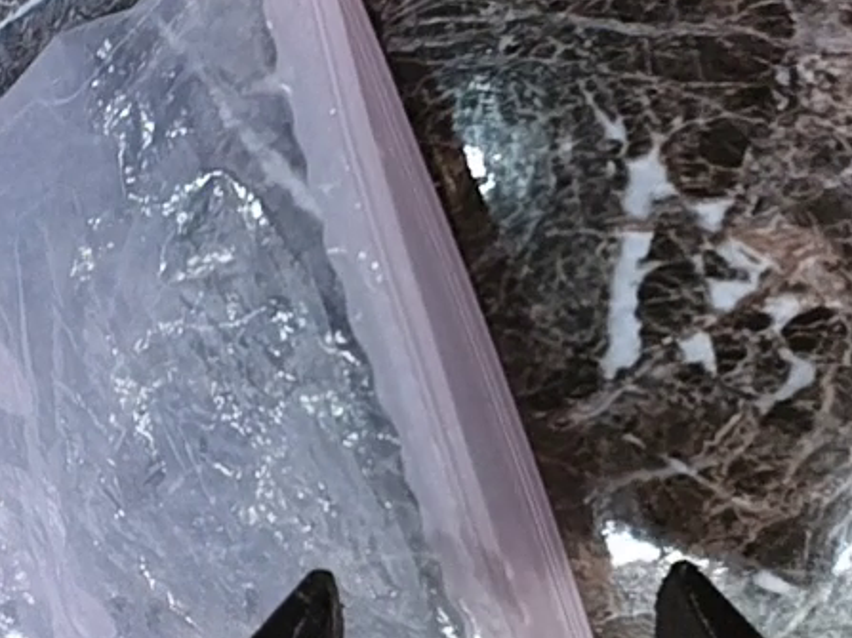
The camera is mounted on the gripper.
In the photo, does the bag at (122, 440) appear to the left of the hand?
Yes.
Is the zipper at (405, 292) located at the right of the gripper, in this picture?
No.
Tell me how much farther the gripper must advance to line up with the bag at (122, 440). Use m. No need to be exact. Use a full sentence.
Depth-wise, along the approach, the bag at (122, 440) lies in front of the fingers by 0.06 m.
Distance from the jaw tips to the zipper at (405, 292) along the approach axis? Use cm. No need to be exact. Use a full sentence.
In the pointing direction, the distance still to close between the jaws and the zipper at (405, 292) is 5 cm.
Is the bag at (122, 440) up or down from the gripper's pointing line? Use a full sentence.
In gripper coordinates, the vertical direction toward the bag at (122, 440) is down.
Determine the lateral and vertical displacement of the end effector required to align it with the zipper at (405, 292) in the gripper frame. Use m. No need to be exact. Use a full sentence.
The sideways and vertical offset from the gripper's axis to the zipper at (405, 292) is 0.02 m left and 0.03 m up.
